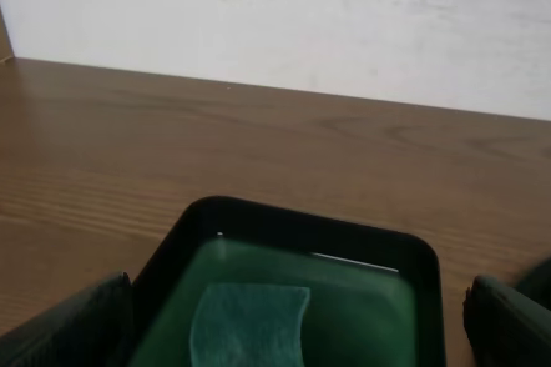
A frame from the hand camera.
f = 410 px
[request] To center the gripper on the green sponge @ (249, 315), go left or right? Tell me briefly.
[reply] To line up with the green sponge @ (249, 315), the gripper must shift left.
